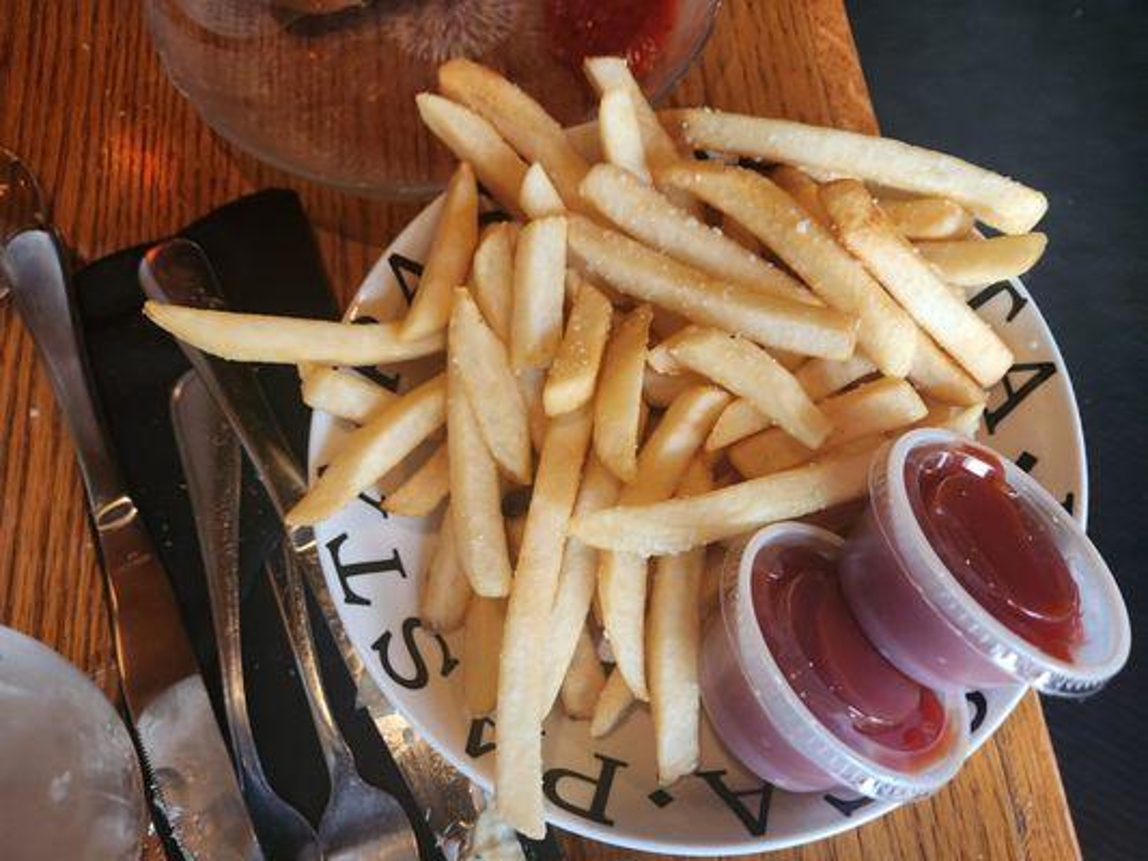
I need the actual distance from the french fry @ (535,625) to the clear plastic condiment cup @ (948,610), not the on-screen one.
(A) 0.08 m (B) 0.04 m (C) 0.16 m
(A)

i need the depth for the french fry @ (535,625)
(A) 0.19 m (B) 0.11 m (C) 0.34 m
(C)

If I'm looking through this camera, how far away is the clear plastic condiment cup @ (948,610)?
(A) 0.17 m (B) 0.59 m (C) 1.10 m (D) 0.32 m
(D)

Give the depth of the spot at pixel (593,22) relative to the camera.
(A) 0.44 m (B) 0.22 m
(A)

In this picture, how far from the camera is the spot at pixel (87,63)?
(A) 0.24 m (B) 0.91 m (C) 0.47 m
(C)

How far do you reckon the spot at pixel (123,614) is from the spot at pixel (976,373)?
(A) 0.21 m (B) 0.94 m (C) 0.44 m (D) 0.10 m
(A)

